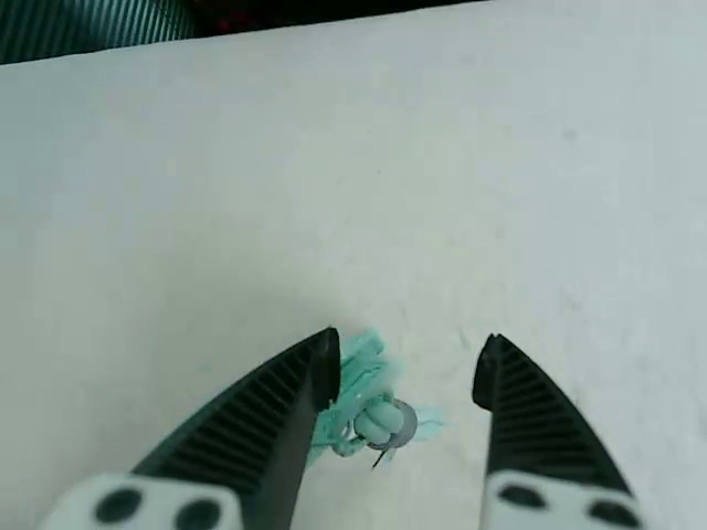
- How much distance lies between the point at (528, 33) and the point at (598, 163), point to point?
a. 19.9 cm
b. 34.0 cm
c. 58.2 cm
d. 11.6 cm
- d
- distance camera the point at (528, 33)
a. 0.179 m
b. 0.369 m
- b
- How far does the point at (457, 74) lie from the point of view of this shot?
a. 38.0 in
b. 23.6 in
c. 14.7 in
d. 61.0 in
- c
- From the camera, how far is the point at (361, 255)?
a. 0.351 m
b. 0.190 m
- a
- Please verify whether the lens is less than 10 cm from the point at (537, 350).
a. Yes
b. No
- b
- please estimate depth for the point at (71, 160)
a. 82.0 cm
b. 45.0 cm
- b
